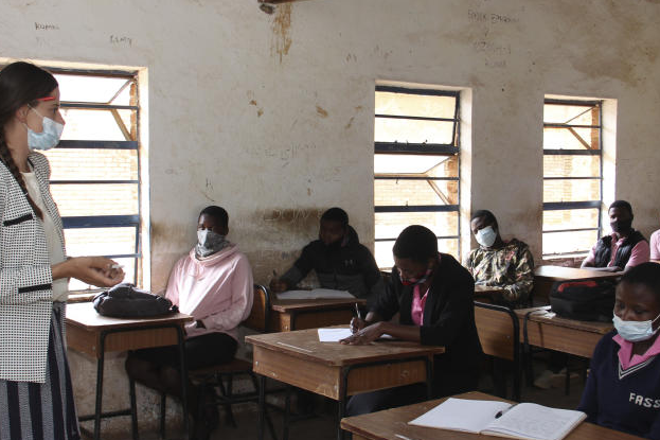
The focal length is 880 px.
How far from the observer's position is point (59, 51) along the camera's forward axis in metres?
4.99

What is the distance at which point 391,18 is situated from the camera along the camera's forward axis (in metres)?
6.28

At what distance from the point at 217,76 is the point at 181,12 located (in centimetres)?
44

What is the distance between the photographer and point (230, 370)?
4915mm

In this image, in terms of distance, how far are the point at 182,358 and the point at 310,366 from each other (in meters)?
1.22

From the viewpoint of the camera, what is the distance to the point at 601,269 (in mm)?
6700

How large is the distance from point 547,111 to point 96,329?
456 centimetres

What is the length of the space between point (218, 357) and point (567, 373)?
2515mm

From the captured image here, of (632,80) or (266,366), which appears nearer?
(266,366)

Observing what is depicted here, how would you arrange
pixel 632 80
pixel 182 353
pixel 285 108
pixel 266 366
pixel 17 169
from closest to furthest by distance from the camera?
pixel 17 169 < pixel 266 366 < pixel 182 353 < pixel 285 108 < pixel 632 80

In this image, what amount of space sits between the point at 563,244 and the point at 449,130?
5.28ft

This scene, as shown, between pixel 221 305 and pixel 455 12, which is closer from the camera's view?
pixel 221 305

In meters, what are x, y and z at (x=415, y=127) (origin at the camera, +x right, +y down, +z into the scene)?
(0.65, -0.70, 6.65)

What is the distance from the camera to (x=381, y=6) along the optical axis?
624cm

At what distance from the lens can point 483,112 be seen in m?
6.82

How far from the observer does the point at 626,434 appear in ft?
8.16

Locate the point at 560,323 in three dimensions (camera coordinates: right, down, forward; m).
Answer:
(1.11, 0.50, 4.20)

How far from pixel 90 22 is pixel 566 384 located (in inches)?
153

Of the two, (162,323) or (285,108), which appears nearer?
(162,323)

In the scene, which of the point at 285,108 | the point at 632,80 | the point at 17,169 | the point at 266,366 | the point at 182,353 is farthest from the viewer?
the point at 632,80

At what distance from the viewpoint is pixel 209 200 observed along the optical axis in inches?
220

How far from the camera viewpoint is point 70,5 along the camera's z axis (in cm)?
502

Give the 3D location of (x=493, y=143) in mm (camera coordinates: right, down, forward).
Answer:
(1278, -597, 6882)
